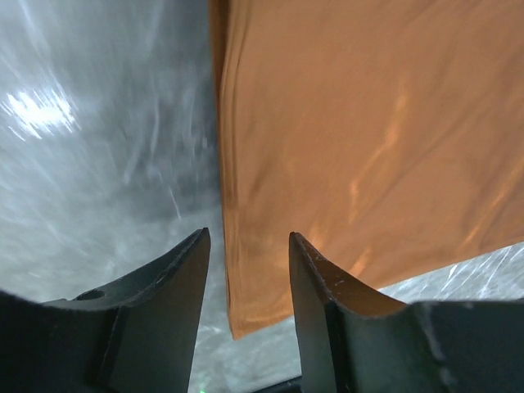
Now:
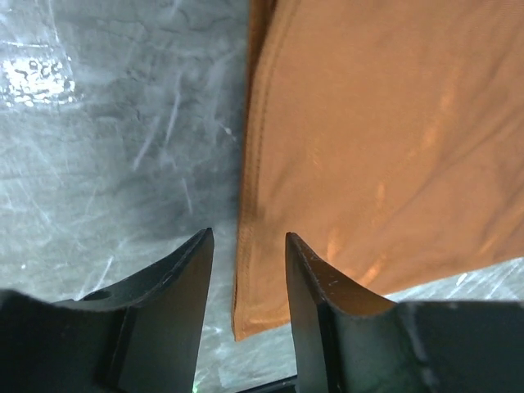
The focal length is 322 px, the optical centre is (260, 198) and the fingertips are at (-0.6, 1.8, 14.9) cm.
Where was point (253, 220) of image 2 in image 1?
[237, 222]
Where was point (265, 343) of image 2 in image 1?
[265, 342]
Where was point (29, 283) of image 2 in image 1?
[40, 290]
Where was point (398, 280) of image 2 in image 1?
[386, 274]
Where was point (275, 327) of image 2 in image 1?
[271, 324]
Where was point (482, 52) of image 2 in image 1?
[428, 57]
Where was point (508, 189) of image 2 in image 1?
[480, 179]
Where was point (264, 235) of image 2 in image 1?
[249, 236]
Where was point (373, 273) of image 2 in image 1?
[360, 268]
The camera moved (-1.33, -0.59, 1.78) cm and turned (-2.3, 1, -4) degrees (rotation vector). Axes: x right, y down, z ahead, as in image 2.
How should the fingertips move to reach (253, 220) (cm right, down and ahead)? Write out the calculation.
In image 1: (237, 222)
Lens distortion: small
With the camera's turn undone = (237, 222) rotated by (2.3, -1, 4) degrees = (230, 207)
Disparity in x = 230 − 253 = -23 px
Pixels from centre = 230 − 260 = -30 px
Depth = (focal length × move right − pixels from centre × move ahead) / disparity = (322 × (-1.33) − (-30) × 1.78) / (-23) = (-428.26 − (-53.4)) / (-23) = -374.86 / (-23) = 16.3 cm
Right of the camera = (x − centre x) × depth / focal length = (253 − 260) × 16.3 / 322 = -0.4 cm
Down from the camera = (y − centre y) × depth / focal length = (220 − 198) × 16.3 / 322 = 1.1 cm
Offset = (right, down, depth) − fingertips = (-0.4, 1.1, 16.3) − (-0.6, 1.8, 14.9) = (0.2, -0.7, 1.4) cm
Is that point where the fingertips would close? maybe
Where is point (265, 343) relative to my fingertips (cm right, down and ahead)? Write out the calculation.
In image 1: (265, 342)
Lens distortion: small
With the camera's turn undone = (265, 342) rotated by (2.3, -1, 4) degrees = (250, 327)
Disparity in y = 327 − 343 = -16 px
Pixels from centre = 327 − 198 = 129 px
Depth = (focal length × move down − pixels from centre × move ahead) / disparity = (322 × (-0.59) − 129 × 1.78) / (-16) = (-189.98 − 229.62) / (-16) = -419.6 / (-16) = 26.2 cm
Right of the camera = (x − centre x) × depth / focal length = (265 − 260) × 26.2 / 322 = 0.4 cm
Down from the camera = (y − centre y) × depth / focal length = (343 − 198) × 26.2 / 322 = 11.8 cm
Offset = (right, down, depth) − fingertips = (0.4, 11.8, 26.2) − (-0.6, 1.8, 14.9) = (1.0, 10.0, 11.3) cm
Is that point where the fingertips would close? no
